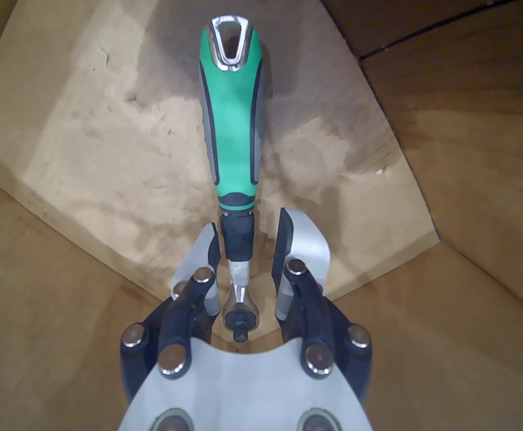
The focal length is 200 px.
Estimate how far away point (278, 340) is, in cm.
18.5
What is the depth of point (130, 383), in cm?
5.6
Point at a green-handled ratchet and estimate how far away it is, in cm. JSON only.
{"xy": [231, 71], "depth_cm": 7.6}
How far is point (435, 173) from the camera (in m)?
0.099
